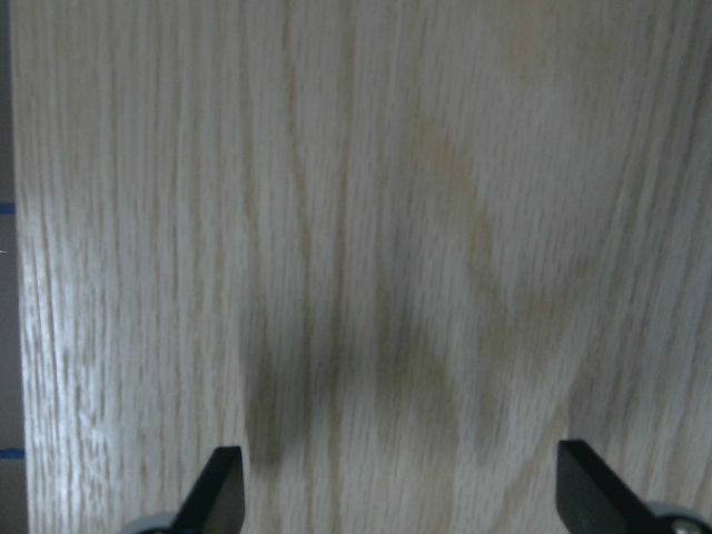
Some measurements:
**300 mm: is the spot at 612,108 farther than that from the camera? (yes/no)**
no

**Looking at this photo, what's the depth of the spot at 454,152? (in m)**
0.156 m

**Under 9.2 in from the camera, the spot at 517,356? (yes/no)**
yes

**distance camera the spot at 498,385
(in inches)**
6.6 in

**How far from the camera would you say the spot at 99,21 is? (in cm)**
14.7 cm

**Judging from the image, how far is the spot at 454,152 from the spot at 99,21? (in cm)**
10.9 cm

